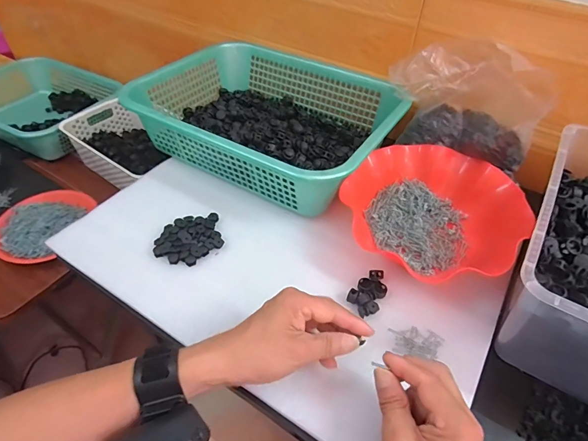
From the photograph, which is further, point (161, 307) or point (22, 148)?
point (22, 148)

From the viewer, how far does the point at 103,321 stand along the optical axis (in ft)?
3.911

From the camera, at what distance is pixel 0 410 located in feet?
0.957

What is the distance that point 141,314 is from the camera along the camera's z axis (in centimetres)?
45.8

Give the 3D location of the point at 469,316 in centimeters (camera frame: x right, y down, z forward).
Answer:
(19.7, 10.7, 43.3)

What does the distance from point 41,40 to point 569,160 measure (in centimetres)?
164.1

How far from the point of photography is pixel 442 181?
0.549m

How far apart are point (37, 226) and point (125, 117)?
36.9cm

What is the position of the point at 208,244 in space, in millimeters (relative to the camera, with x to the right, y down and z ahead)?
(-109, 30, 496)

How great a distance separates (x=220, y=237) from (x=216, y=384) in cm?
21.7

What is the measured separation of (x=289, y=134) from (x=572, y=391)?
467 millimetres

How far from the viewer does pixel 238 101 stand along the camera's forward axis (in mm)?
719

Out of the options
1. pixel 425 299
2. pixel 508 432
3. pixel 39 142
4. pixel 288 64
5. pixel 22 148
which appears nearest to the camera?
pixel 508 432

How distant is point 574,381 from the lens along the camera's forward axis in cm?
37.2

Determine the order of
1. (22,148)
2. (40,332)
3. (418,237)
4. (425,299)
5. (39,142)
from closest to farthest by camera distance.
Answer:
(425,299)
(418,237)
(39,142)
(22,148)
(40,332)

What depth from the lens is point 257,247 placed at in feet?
1.629

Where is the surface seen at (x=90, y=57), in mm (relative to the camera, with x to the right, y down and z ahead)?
(-729, -586, 1384)

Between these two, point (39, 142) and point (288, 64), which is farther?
point (39, 142)

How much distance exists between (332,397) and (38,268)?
640 millimetres

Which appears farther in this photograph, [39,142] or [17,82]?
[17,82]

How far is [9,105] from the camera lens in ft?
3.647

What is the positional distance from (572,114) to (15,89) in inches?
53.05

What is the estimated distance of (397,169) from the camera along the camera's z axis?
1.834 feet
